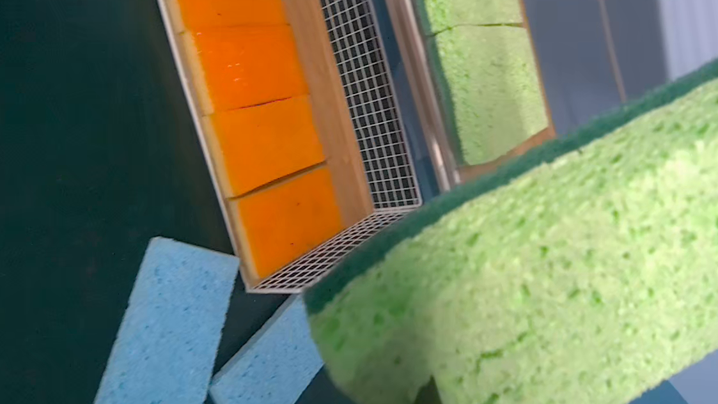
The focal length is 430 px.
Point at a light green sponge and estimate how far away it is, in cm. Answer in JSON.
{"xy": [485, 56], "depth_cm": 25.2}
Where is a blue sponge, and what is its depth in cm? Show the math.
Pixel: (161, 360)
Endpoints: (120, 327), (215, 354)
Size in the image = √((215 - 120)² + (354 - 327)²) = 99 px
Physical size ≈ 7.6 cm
Depth = focal length × physical size / size in the image = 430 × 7.6 / 99 = 33.0 cm
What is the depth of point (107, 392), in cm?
30.2
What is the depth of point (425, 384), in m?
0.08
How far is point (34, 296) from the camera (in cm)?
28.3
